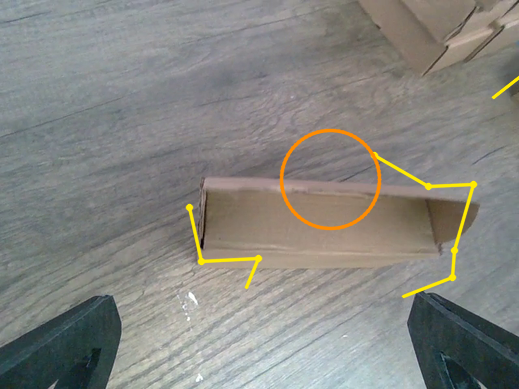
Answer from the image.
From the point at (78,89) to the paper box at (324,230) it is 11 inches.
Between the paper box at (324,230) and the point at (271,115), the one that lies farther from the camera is the point at (271,115).
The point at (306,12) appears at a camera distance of 17 inches.
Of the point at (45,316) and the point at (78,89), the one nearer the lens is the point at (45,316).
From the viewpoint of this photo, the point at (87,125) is 12 inches away.
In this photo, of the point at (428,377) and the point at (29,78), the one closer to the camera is the point at (428,377).
